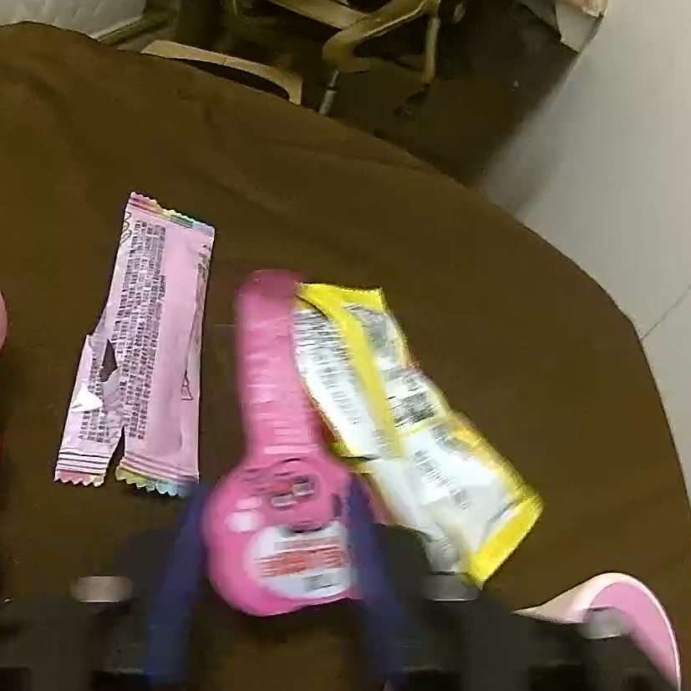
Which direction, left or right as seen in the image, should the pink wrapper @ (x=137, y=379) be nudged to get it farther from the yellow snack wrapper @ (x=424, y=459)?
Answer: left
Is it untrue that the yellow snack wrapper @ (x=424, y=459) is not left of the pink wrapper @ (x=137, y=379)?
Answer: no
